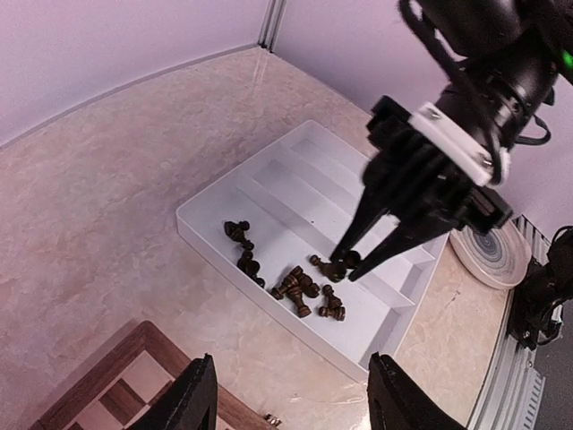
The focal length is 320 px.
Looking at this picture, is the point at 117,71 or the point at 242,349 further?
the point at 117,71

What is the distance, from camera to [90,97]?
459 mm

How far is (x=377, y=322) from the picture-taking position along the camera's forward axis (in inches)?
13.12

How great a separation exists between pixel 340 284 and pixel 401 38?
503 millimetres

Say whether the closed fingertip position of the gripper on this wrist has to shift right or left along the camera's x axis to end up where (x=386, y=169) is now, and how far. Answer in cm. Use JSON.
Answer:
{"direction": "right", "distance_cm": 3.0}

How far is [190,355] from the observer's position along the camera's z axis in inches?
10.48

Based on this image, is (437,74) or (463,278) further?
(437,74)

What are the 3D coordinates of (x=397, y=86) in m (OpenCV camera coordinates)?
(0.233, -0.275, 0.608)

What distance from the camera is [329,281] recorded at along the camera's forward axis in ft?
1.138

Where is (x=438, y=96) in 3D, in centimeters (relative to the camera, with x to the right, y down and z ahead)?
(30.7, -24.3, 56.5)

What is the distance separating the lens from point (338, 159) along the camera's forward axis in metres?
0.472

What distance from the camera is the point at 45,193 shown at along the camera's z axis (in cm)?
31.6

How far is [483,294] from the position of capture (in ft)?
1.313

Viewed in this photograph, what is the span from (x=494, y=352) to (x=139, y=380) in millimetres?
432

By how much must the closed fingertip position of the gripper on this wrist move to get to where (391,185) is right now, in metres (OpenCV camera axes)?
(0.031, -0.060, 0.002)

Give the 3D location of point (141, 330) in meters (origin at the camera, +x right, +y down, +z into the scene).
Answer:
(-0.127, 0.100, 0.245)

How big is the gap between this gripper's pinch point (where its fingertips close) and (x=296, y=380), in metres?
0.212

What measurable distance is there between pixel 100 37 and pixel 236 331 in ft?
1.594

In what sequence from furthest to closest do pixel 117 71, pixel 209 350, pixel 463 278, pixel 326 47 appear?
pixel 326 47, pixel 117 71, pixel 463 278, pixel 209 350

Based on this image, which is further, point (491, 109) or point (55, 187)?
point (55, 187)

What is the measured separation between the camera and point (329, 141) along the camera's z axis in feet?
1.524

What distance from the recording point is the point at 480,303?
1.276ft

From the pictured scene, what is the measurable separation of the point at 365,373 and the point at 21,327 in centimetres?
34.3

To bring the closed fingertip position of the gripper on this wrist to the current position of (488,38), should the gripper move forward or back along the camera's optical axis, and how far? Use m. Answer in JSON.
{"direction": "forward", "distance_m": 0.034}

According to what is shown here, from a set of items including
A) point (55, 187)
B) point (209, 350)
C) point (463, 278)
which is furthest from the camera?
point (463, 278)

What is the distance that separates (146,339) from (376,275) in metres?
0.243

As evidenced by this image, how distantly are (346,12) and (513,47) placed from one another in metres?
0.553
